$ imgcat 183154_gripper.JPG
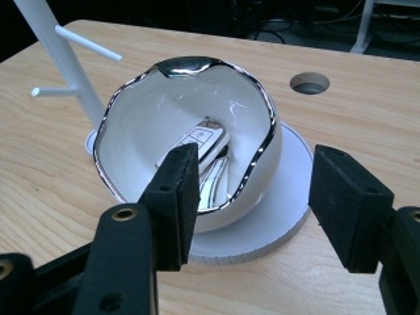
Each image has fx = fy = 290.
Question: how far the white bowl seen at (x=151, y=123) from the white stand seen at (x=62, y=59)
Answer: roughly 9.2 cm

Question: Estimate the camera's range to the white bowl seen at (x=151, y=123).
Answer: roughly 26.1 cm

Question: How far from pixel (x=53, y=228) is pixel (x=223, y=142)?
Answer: roughly 18.1 cm

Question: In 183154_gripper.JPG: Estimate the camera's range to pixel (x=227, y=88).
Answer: roughly 23.8 cm

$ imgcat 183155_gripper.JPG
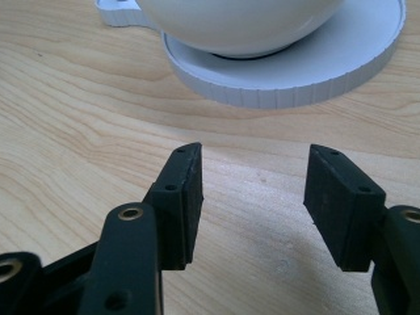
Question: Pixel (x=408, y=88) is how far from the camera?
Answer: roughly 15.4 cm

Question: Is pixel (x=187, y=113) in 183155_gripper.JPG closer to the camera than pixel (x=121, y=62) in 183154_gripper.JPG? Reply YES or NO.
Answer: YES

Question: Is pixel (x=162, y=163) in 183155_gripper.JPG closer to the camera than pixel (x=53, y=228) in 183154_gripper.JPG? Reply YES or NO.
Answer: YES

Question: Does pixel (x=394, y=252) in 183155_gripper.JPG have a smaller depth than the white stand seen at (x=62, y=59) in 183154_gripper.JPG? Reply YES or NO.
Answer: YES

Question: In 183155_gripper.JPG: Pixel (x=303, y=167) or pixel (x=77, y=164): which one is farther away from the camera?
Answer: pixel (x=77, y=164)

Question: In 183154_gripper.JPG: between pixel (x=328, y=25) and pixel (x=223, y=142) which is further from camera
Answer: pixel (x=328, y=25)

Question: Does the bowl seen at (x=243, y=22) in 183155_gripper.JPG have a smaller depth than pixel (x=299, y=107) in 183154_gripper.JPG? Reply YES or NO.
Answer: YES

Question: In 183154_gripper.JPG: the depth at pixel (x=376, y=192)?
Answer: roughly 7.2 cm

